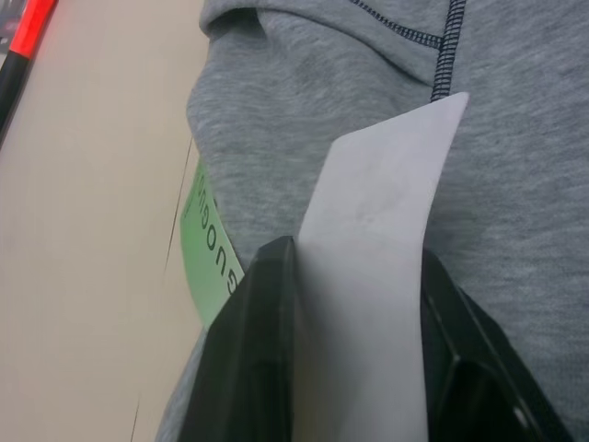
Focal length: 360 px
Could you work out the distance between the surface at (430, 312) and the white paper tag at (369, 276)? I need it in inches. 0.6 inches
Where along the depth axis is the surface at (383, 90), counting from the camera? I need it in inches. 4.8 inches
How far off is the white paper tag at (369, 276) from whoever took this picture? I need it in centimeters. 7.7 centimeters
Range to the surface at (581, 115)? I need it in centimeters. 9.3 centimeters
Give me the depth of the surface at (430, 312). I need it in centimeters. 6.4 centimeters
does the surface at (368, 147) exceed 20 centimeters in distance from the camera no
